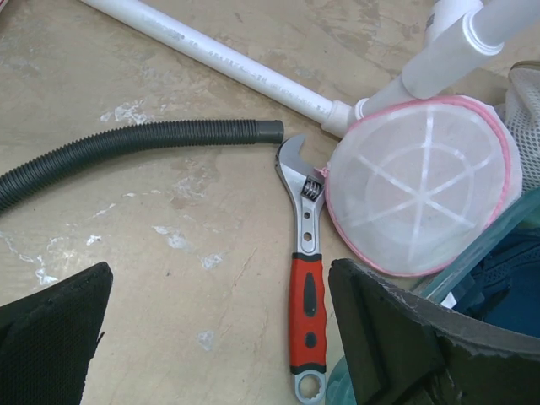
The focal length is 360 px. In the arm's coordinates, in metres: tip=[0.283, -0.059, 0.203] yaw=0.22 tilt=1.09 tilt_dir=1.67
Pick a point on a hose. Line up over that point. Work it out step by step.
Hose: at (82, 153)
Where the gripper would land: (188, 283)
Gap right in the image ≈ -0.096 m
Gap up in the image ≈ 0.103 m
Image right, in the arm's axes = (cos(yaw), sin(yaw)) = (cos(0.22), sin(0.22)) = (0.976, 0.218)
Image up, in the arm's axes = (-sin(yaw), cos(yaw)) = (-0.218, 0.976)
Move = gap right · image right + gap up · image up = -0.096 · (0.976, 0.218) + 0.103 · (-0.218, 0.976) = (-0.116, 0.080) m
Target = tip + move = (0.283, -0.059) + (-0.116, 0.080) = (0.167, 0.021) m
Distance to move = √((-0.116)² + 0.080²) = 0.141 m
Already lined up (within 0.02 m)? 0.141 ≥ 0.02, so no
